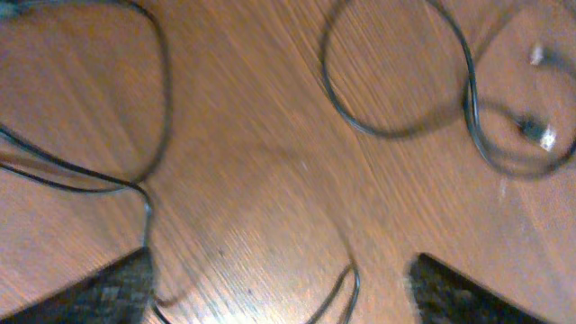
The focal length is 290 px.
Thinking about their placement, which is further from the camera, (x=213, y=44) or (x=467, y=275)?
(x=467, y=275)

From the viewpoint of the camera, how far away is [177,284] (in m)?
0.200

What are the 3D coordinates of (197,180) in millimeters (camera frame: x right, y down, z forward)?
(-60, 12, 194)

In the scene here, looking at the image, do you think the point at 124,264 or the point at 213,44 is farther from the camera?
the point at 213,44

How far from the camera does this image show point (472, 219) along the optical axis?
247 millimetres

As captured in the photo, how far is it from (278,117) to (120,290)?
0.146 meters

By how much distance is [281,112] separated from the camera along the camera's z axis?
0.655 ft

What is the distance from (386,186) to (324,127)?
0.068 meters

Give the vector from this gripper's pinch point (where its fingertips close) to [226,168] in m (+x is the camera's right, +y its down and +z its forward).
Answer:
(-0.041, -0.029, 0.102)

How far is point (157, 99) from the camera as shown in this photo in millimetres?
182

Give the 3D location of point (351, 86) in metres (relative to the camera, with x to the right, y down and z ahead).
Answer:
(0.045, -0.054, 0.208)

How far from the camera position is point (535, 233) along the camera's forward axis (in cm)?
26.5

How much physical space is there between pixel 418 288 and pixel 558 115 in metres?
0.266

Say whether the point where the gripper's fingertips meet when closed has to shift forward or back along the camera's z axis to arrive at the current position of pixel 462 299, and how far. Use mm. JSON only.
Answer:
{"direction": "back", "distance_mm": 25}

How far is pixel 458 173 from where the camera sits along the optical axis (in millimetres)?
238

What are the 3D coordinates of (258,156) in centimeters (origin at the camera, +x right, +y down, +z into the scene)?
(-2.1, -0.4, 20.1)

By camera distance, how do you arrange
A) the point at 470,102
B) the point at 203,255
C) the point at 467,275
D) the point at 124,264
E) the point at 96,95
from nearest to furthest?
1. the point at 124,264
2. the point at 96,95
3. the point at 203,255
4. the point at 470,102
5. the point at 467,275

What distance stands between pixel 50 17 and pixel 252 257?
0.191m

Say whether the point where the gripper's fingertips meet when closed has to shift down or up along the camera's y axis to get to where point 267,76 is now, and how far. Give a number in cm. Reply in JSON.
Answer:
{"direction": "up", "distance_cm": 9.1}

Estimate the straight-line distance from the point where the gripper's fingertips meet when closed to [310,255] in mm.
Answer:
130

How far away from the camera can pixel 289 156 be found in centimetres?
20.5

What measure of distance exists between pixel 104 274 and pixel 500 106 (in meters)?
0.286

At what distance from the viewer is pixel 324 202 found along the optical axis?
0.216 metres

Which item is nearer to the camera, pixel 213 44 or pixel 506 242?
pixel 213 44

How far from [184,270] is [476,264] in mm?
243

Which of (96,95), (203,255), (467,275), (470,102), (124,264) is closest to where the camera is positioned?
(124,264)

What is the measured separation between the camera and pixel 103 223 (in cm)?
18.5
